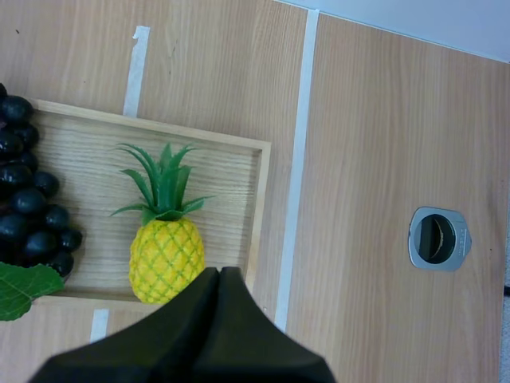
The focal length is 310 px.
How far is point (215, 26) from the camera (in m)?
0.30
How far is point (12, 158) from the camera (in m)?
0.23
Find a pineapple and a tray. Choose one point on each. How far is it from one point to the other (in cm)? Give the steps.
Pineapple: at (167, 261), depth ~ 22.0 cm
Tray: at (80, 137), depth ~ 26.3 cm
Difference in the image plane ~ 13.0 cm
Depth difference = 26.3 - 22.0 = 4.3 cm
Distance = sqrt(difference in the image plane**2 + depth difference**2) = sqrt(13.0**2 + 4.3**2) = 13.7 cm
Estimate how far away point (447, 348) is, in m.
0.34
